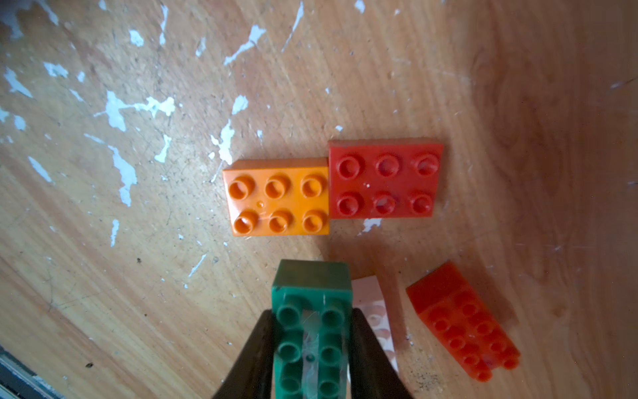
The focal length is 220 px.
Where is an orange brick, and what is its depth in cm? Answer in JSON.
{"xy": [275, 190], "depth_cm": 10.3}
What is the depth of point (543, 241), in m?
0.128
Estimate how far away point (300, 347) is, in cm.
7.3
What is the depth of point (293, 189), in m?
0.103
